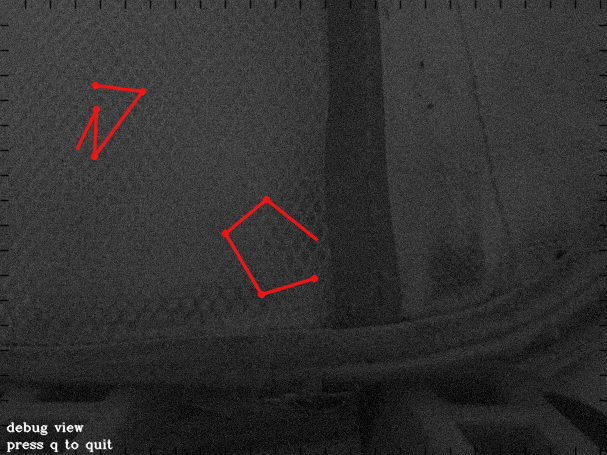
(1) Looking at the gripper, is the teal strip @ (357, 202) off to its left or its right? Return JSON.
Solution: {"result": "right"}
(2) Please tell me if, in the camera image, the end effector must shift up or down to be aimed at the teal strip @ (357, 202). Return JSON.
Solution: {"result": "up"}
